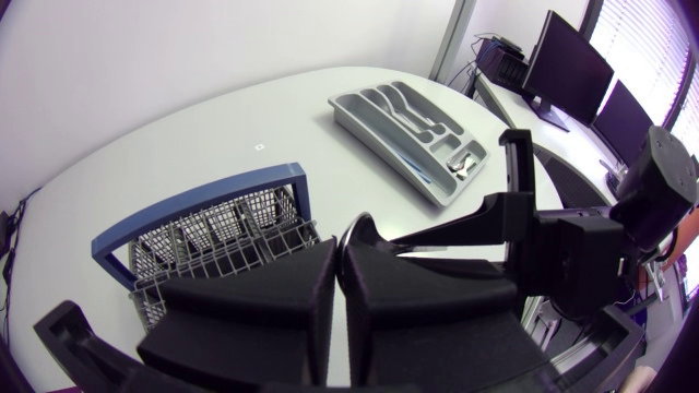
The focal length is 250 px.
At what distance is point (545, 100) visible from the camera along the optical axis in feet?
2.959

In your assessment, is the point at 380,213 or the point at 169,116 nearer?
the point at 380,213

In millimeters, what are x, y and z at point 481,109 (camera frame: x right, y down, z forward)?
(548, -264, 818)

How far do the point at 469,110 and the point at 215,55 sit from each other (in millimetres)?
839

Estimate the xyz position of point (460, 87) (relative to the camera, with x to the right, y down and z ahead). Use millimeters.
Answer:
(787, -587, 1397)

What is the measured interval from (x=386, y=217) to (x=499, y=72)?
45.79 inches

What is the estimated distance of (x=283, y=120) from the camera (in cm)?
57.9

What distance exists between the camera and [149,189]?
392 millimetres

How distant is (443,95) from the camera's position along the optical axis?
825 mm

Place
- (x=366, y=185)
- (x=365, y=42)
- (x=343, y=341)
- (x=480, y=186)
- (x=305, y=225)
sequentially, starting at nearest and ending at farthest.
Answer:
(x=305, y=225) < (x=343, y=341) < (x=366, y=185) < (x=480, y=186) < (x=365, y=42)

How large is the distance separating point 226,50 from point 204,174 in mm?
358

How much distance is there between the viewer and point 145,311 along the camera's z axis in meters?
0.167

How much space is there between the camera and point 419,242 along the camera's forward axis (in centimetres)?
14.8

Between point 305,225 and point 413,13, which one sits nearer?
point 305,225

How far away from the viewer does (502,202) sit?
0.118 metres

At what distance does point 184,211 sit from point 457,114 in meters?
0.817

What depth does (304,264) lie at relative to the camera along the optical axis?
0.223 feet

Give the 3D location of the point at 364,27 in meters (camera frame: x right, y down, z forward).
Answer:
(0.093, -0.558, 0.796)

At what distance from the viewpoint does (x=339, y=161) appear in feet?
1.694

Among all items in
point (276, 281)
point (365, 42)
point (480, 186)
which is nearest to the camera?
point (276, 281)

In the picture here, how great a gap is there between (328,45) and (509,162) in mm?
781

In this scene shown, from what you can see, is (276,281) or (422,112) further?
(422,112)

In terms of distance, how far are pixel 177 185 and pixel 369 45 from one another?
83.5 cm
